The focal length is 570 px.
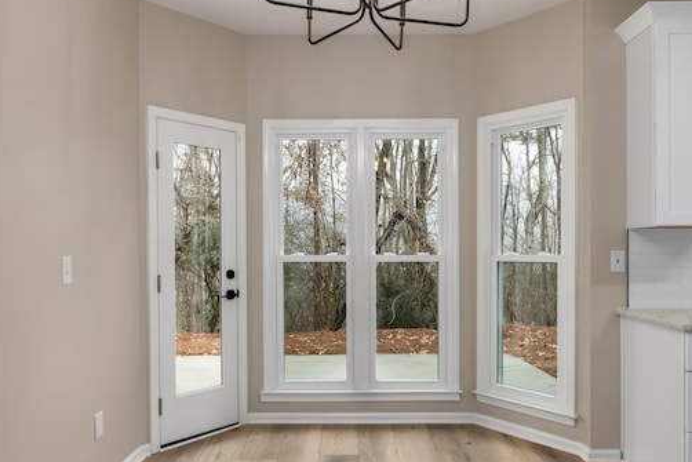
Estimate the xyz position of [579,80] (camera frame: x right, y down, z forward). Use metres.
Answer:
(1.41, -0.90, 3.42)

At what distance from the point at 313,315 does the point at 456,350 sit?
3.45 ft

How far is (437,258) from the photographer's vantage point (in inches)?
160

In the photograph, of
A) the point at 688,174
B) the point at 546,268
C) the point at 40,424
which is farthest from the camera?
the point at 546,268

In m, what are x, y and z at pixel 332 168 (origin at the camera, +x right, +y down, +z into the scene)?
(-0.09, -0.44, 4.13)

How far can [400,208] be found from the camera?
409 cm

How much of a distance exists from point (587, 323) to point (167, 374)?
2577mm

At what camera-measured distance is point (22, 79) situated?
7.53 ft

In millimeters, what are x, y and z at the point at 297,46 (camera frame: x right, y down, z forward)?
(-343, -1303, 4105)

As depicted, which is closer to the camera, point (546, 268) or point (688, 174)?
point (688, 174)

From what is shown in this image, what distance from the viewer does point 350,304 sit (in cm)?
407

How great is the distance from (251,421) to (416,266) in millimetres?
1602

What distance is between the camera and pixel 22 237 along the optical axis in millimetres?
2273

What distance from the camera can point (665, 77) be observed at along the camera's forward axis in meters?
2.94

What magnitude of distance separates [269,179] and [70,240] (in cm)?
164

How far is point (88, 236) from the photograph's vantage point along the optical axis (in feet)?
9.35

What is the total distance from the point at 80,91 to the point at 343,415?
8.63 ft

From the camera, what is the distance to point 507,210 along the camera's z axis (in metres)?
3.91

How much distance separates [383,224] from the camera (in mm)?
4095

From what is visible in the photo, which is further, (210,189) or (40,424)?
(210,189)

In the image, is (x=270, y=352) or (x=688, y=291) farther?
(x=270, y=352)

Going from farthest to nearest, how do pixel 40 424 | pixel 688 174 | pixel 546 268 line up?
pixel 546 268 → pixel 688 174 → pixel 40 424

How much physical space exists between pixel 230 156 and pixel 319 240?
0.84m
